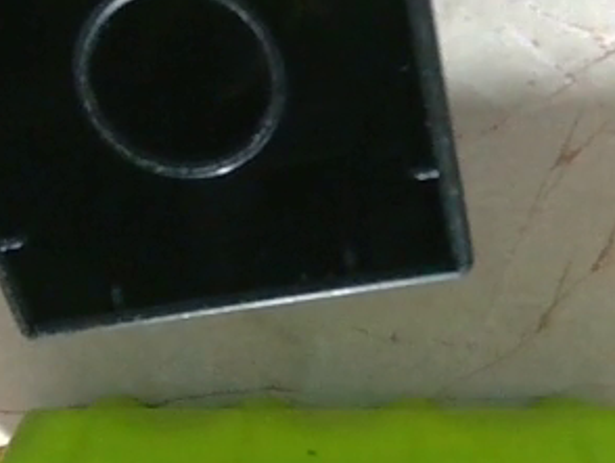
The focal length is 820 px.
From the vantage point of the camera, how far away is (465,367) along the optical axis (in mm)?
87

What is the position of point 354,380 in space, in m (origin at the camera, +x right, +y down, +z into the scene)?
(0.005, 0.016, 0.089)

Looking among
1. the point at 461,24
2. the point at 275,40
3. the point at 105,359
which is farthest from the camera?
the point at 105,359

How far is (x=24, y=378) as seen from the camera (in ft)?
0.30

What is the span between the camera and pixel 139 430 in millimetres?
86

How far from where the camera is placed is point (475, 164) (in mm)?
75

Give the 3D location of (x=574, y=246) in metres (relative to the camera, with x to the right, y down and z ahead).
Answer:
(0.026, 0.001, 0.079)

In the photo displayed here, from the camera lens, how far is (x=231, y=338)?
0.285ft

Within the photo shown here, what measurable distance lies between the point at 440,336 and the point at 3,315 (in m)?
0.05

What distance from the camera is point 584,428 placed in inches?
3.22

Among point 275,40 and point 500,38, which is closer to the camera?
point 275,40

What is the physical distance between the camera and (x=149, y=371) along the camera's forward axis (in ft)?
0.29

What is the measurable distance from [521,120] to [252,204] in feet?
0.10

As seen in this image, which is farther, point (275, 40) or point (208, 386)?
point (208, 386)

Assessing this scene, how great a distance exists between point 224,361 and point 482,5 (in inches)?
1.78

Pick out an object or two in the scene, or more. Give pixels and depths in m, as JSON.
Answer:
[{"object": "black square brick", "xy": [151, 86], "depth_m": 0.050}]

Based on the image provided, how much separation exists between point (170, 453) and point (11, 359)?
0.070 feet

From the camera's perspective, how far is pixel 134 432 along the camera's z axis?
0.09m
